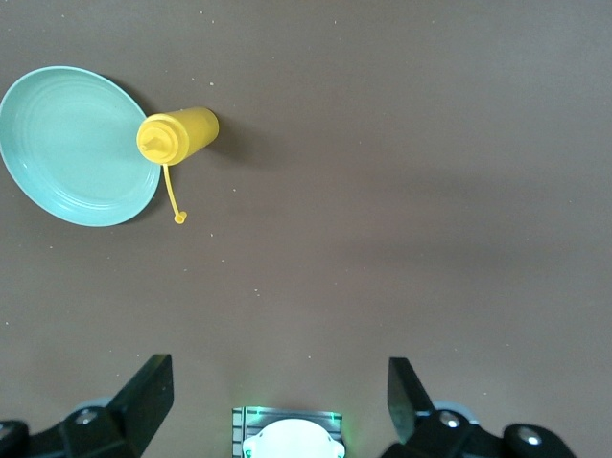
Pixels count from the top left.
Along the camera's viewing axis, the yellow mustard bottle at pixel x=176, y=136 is 33.9 centimeters out.
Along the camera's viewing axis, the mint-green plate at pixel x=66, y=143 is 47.7 centimeters out.
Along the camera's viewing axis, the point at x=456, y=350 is 60.3 centimeters out.
